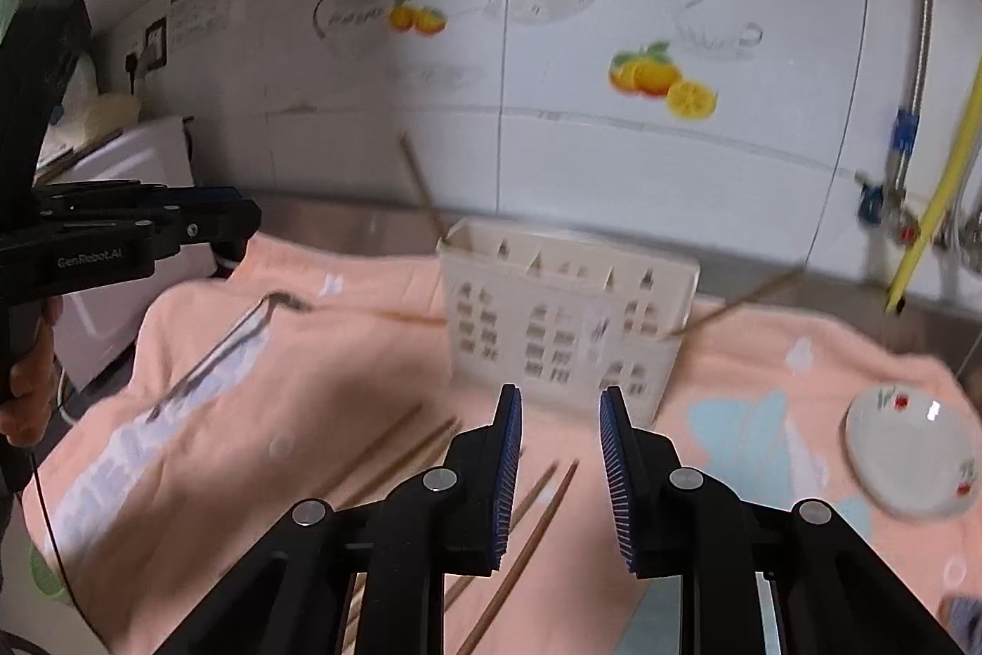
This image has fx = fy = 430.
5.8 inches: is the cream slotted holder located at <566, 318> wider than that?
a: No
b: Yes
b
